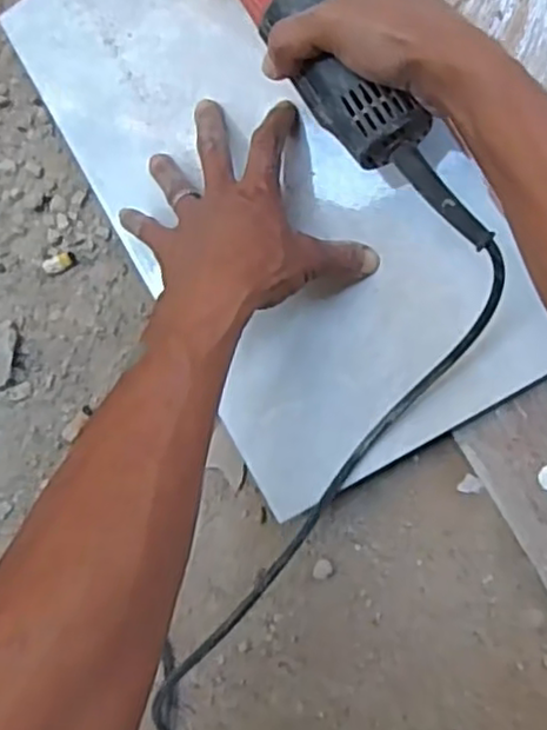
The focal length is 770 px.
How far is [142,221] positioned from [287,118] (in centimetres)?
11.0

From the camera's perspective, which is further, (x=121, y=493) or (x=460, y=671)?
(x=460, y=671)

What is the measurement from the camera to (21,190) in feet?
1.930

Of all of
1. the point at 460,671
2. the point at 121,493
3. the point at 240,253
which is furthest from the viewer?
the point at 460,671

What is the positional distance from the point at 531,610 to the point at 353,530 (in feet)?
0.422

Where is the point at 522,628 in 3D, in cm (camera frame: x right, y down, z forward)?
(16.7, 17.2, 50.9)

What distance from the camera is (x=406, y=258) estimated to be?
0.473 meters

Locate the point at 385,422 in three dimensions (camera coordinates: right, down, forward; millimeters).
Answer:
(72, 34, 480)

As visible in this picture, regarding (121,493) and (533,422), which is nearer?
(121,493)

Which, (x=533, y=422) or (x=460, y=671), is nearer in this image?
(x=533, y=422)

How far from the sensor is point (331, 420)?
504 millimetres

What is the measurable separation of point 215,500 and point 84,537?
275 mm

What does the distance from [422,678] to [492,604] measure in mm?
72

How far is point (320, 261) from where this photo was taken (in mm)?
441

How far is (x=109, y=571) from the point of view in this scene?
0.298m

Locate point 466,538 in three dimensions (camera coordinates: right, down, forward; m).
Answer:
(0.132, 0.115, 0.516)

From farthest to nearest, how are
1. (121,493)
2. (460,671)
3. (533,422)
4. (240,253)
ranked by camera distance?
(460,671), (533,422), (240,253), (121,493)

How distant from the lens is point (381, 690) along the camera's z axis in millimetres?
550

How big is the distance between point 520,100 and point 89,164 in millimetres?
319

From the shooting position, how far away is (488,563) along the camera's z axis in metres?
0.513

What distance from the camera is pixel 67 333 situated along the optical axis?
1.931 ft

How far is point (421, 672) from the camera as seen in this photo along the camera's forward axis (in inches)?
21.18

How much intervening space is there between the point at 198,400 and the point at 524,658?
308mm
